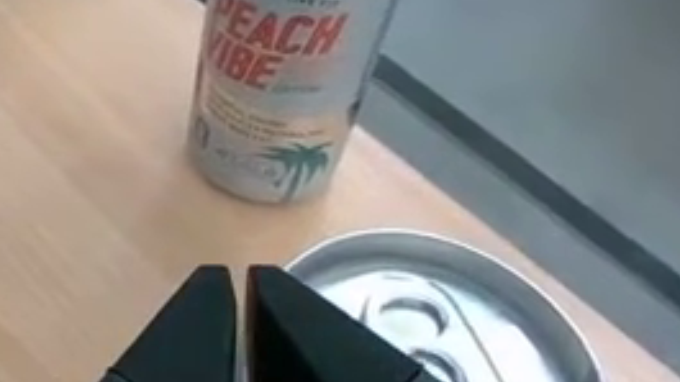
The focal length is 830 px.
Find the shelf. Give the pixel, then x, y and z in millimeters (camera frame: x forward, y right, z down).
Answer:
(26, 198), at (276, -108, 3)

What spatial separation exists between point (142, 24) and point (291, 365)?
292 mm

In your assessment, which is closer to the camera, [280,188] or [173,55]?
[280,188]

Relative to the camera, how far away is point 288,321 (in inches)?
3.42

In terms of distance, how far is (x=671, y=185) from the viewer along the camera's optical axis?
6.167 feet

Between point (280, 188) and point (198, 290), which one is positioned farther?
point (280, 188)

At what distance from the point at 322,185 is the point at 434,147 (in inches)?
59.86

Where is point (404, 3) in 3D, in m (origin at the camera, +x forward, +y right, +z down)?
(2.114, 0.149, -0.464)

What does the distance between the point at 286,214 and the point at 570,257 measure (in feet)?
4.81

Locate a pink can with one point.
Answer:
[450,339]

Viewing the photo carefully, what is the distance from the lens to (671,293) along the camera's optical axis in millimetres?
1692

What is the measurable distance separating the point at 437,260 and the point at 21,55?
232mm

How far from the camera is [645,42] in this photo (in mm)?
2201

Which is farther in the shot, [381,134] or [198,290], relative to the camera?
[381,134]

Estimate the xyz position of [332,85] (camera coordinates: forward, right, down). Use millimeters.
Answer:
(258, -3, -32)

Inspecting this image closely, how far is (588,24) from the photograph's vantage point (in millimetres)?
2206

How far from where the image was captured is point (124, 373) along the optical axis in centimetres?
7.3

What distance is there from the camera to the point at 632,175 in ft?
6.17

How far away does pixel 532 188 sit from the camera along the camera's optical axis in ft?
5.87
